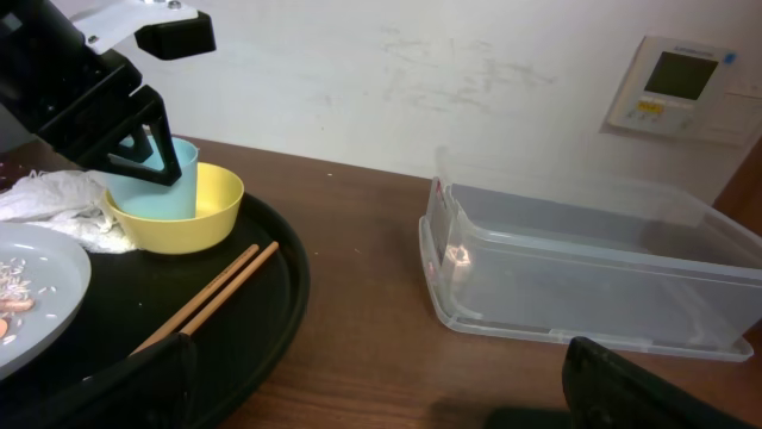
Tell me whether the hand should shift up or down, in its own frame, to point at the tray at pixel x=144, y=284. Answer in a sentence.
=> For pointing at the tray at pixel x=144, y=284, the required vertical shift in the end effector's frame is down.
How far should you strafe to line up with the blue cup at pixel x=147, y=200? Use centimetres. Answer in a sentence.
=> To line the gripper up with the blue cup at pixel x=147, y=200, it needs to move 19.6 cm to the left.
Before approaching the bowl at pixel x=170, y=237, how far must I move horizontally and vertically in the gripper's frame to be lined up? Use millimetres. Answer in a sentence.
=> Aligning the claw with the bowl at pixel x=170, y=237 in the end effector's frame takes 183 mm to the left and 89 mm down.
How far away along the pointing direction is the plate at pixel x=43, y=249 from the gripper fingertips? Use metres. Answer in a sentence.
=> For the fingertips to be even with the plate at pixel x=43, y=249, the arm must advance 0.205 m.
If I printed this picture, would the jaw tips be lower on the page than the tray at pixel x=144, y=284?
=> Yes.
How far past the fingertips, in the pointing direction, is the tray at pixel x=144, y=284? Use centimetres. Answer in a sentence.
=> The forward offset of the tray at pixel x=144, y=284 from the gripper's fingertips along the approach axis is 19.6 cm.
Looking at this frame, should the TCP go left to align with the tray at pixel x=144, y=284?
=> Yes.
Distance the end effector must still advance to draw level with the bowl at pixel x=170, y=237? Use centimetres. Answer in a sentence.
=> Only counting the approach direction, the bowl at pixel x=170, y=237 is forward of the fingertip plane by 22.5 cm.
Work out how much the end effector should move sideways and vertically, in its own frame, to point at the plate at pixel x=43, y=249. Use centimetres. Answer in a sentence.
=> The in-plane displacement from the gripper axis to the plate at pixel x=43, y=249 amounts to 28.1 cm to the left and 9.0 cm down.
